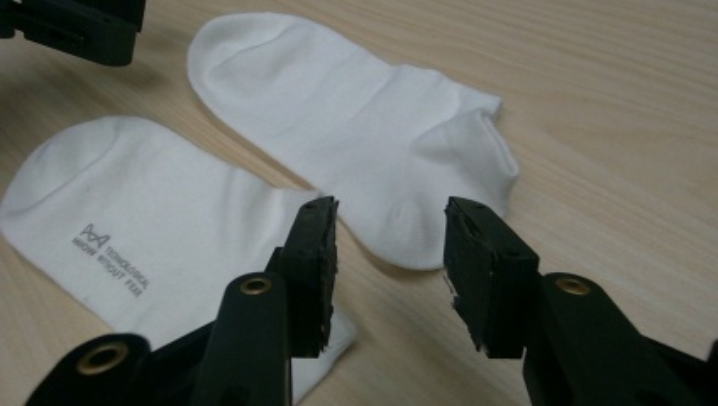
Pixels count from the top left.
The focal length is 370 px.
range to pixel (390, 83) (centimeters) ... 18.5
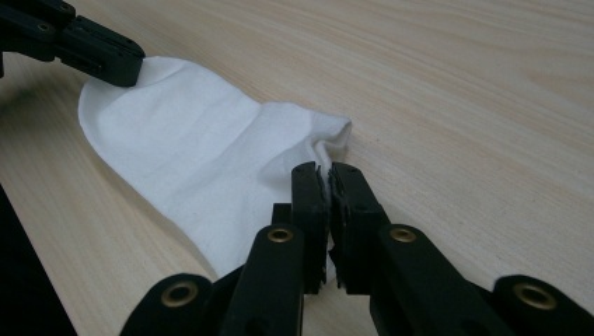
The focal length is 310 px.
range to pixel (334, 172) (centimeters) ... 10.4
